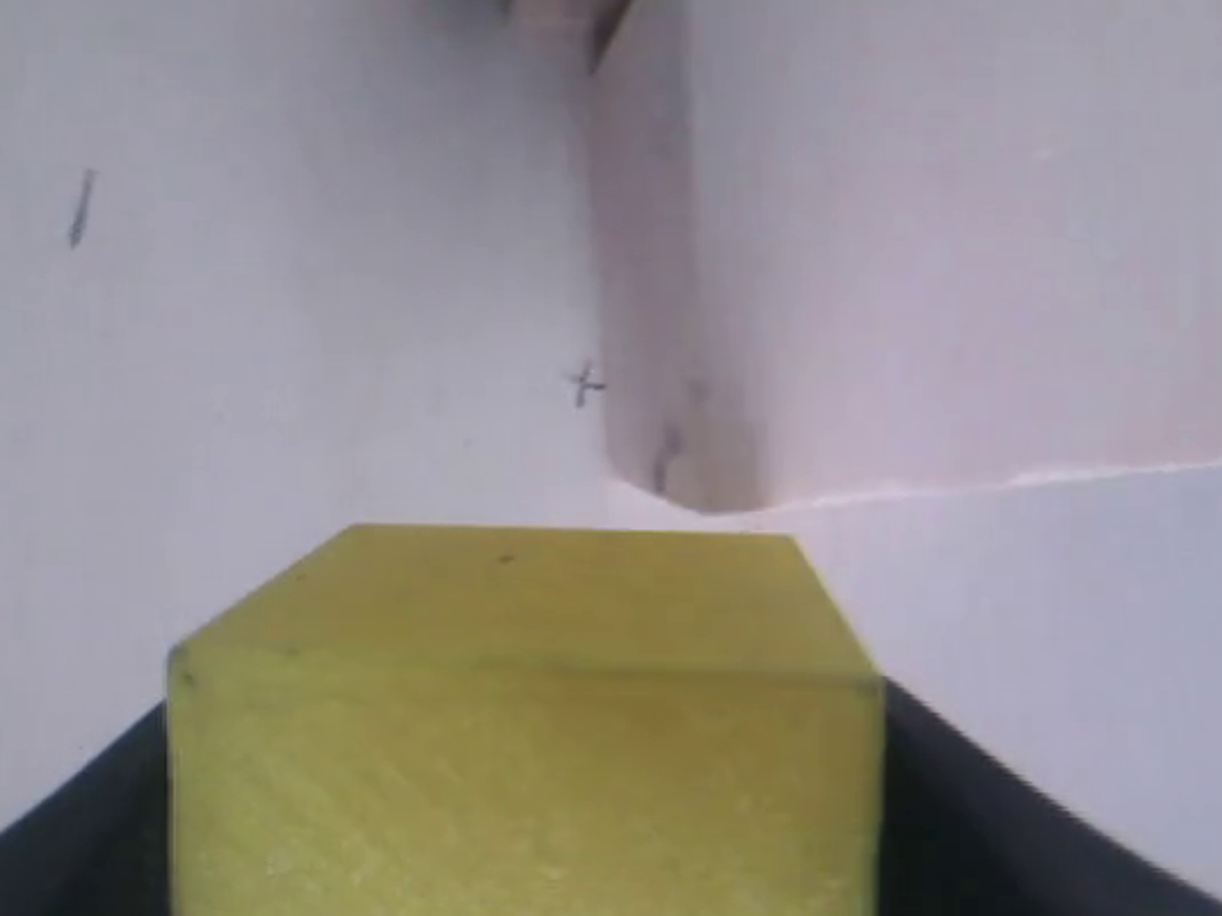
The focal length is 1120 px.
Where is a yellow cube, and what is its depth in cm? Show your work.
Position in the image: (512, 784)
Edges: (174, 784), (878, 784)
Apparent size = 878 − 174 = 704 px
Physical size ≈ 5.4 cm
Depth = focal length × physical size / apparent size = 1120 × 5.4 / 704 = 8.6 cm
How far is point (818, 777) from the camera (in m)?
0.086
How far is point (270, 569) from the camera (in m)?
0.232
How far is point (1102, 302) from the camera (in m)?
0.156
